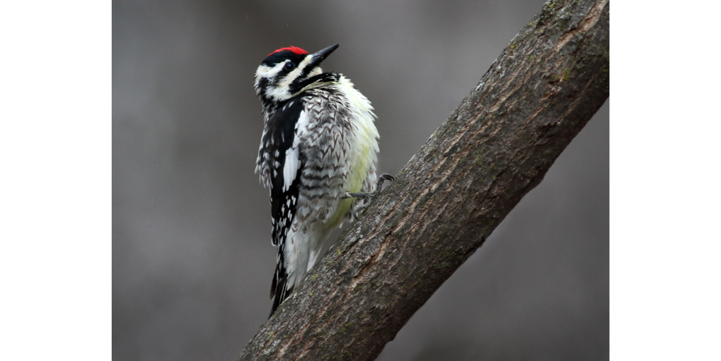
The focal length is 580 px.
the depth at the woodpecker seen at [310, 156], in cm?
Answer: 36.3 cm
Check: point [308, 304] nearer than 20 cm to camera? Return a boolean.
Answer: false
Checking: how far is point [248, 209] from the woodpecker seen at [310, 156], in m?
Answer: 0.079 m
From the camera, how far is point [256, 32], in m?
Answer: 0.388 m
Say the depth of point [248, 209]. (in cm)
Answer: 41.4 cm
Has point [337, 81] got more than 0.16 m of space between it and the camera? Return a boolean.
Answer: true
